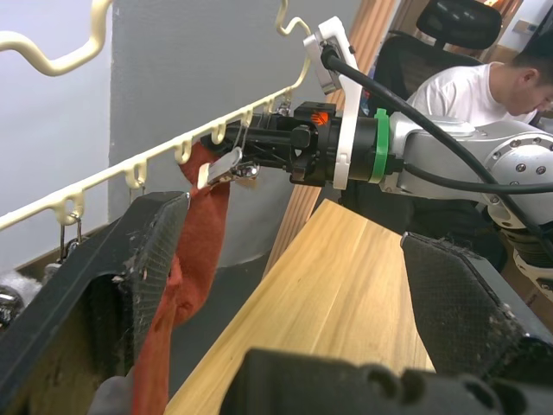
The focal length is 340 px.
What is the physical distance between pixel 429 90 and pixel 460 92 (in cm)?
8.5

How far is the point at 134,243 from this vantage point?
0.069 m

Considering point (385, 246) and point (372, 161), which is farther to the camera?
point (385, 246)

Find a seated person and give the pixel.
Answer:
[484,86]

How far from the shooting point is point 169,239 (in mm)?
84

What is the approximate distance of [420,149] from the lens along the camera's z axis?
24.3 cm

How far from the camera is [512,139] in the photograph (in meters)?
0.218

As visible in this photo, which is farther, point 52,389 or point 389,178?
point 389,178

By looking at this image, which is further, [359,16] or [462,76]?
[462,76]

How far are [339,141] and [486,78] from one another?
0.973 metres

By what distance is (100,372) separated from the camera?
7.0cm

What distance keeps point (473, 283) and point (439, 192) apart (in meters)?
0.194

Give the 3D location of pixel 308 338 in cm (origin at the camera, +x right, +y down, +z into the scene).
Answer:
(4.0, 15.1, 39.3)

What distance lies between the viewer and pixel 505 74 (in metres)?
0.942

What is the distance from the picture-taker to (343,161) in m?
0.250

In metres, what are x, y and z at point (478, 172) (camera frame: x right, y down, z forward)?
(0.134, -0.024, 0.221)

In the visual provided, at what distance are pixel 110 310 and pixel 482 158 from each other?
0.242m

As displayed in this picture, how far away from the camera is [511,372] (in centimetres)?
6.6
